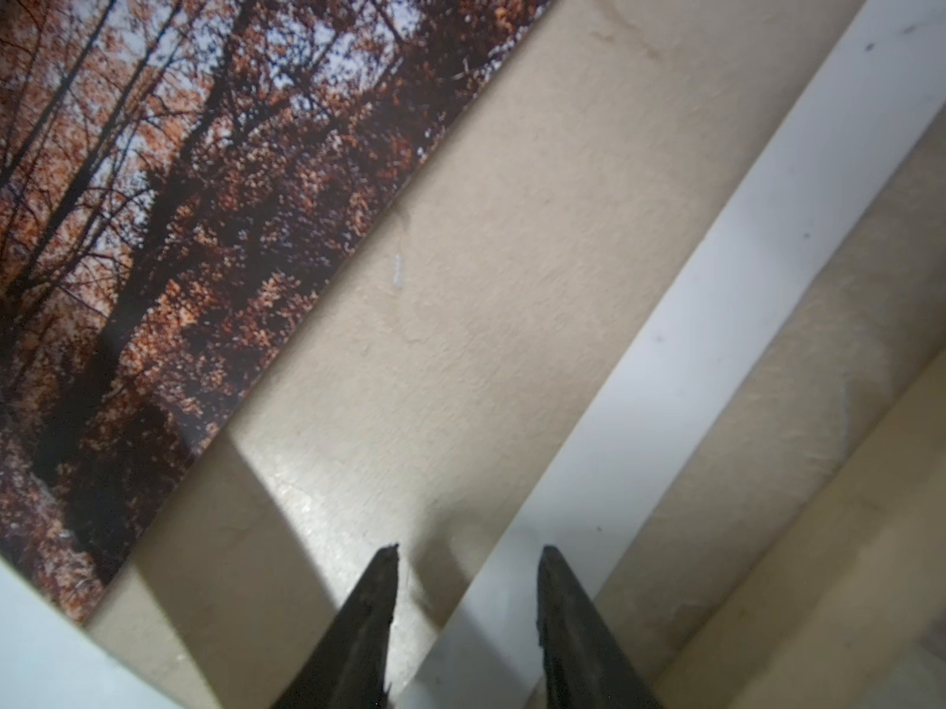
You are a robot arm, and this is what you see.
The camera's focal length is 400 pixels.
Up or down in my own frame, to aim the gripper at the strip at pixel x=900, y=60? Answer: Up.
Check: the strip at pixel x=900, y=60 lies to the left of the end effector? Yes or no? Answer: No.
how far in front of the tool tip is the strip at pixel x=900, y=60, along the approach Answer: About 2.1 in.
